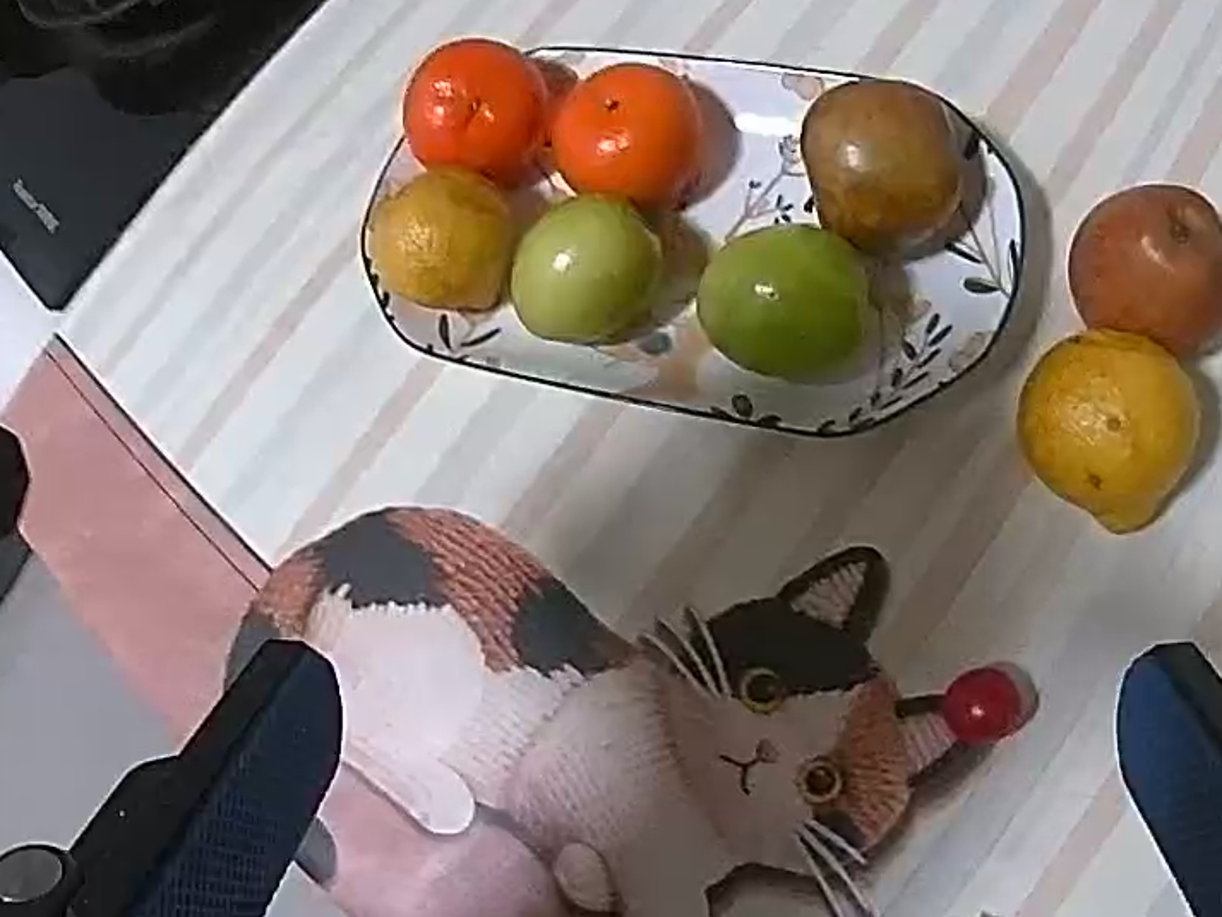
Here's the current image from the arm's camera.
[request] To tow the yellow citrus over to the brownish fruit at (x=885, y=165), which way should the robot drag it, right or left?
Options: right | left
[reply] right
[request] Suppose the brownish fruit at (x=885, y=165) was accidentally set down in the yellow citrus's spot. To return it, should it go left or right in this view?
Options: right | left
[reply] right
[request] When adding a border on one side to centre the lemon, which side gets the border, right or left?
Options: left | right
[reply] right
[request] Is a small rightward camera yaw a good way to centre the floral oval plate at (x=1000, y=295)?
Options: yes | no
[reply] yes
